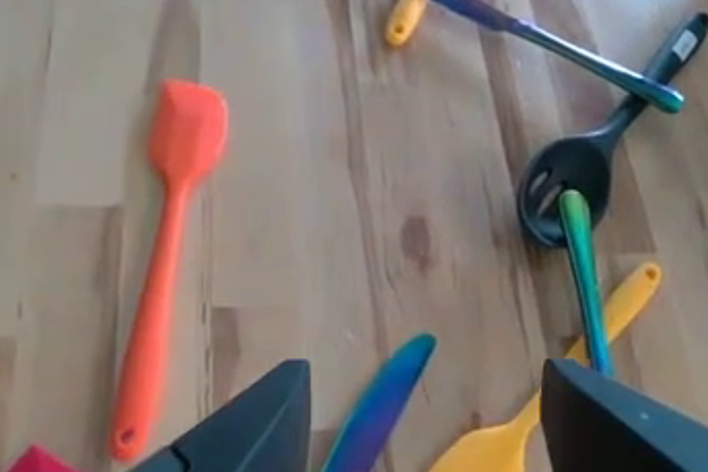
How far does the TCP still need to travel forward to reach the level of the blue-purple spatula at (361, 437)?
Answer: 0.172 m
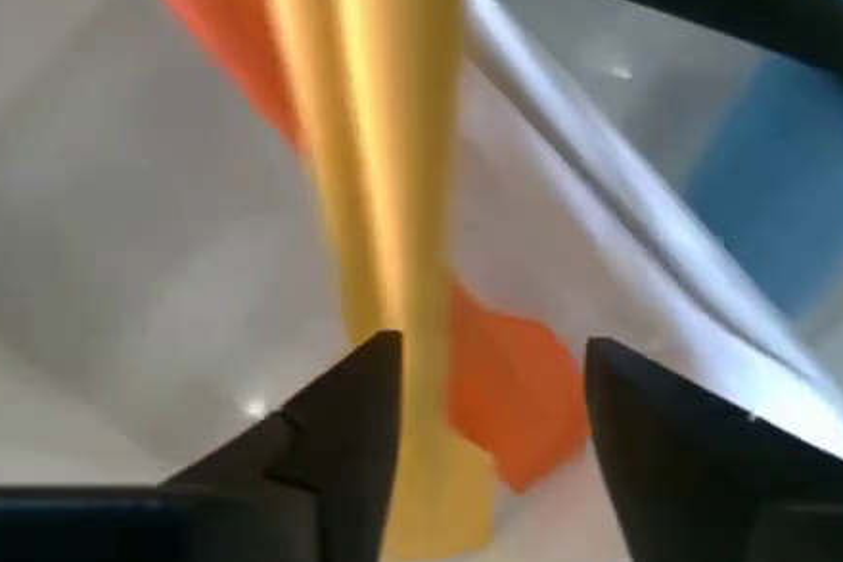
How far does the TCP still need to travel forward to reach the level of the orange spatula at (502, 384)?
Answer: 0.055 m
